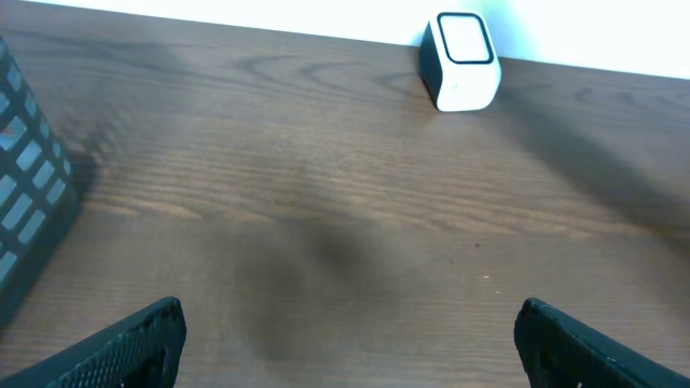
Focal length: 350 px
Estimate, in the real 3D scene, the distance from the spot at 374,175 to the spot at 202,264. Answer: 0.209 m
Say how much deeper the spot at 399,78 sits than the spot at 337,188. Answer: 0.134 m
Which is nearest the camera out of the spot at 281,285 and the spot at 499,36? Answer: the spot at 281,285
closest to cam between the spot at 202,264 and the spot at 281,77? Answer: the spot at 202,264
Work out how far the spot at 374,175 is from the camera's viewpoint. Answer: 0.414 m
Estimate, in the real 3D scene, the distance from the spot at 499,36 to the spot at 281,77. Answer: 0.369 m
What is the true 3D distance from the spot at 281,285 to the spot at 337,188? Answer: 0.126 m
